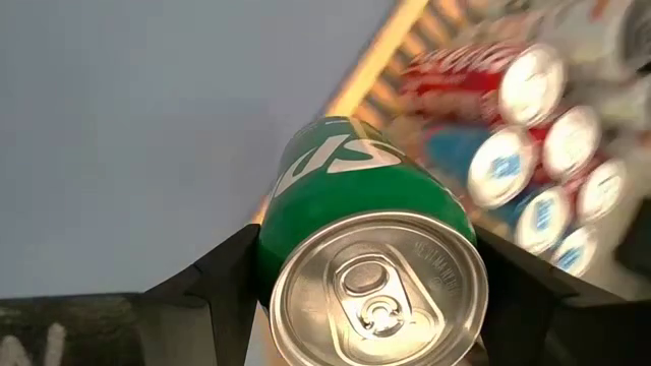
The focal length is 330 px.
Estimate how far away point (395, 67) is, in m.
0.31
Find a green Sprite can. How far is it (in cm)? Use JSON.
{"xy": [373, 284], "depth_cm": 7.2}
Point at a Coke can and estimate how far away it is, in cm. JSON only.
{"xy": [595, 187], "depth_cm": 26.3}
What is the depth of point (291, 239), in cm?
7.5
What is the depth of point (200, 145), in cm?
26.5
